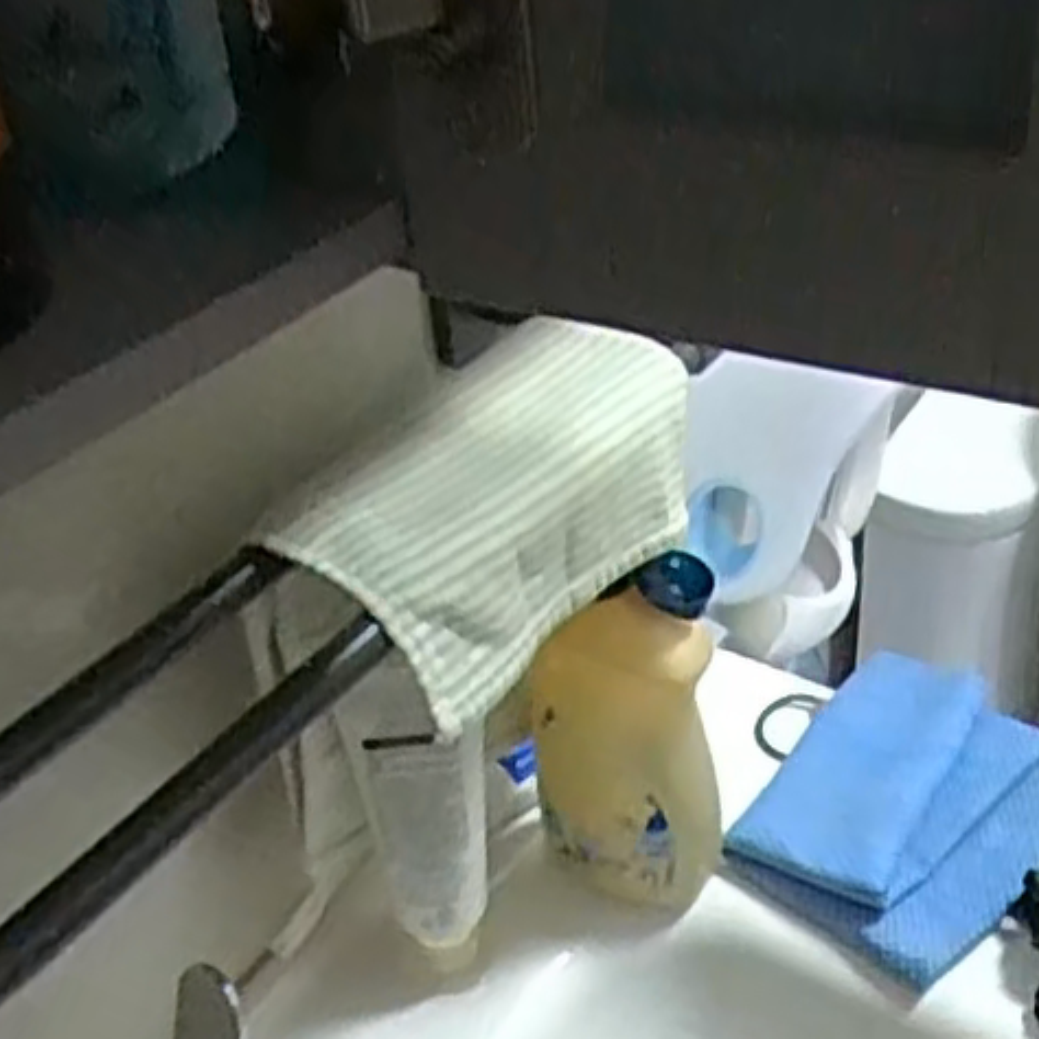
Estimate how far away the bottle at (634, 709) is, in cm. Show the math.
Endpoints: (664, 553), (675, 915)
Actual size ≈ 15.9 cm
Size in the image = √((675 − 664)² + (915 − 553)²) = 362 px
Focal length ≈ 1380 px
Depth = focal length × actual size / size in the image = 1380 × 15.9 / 362 = 60.6 cm
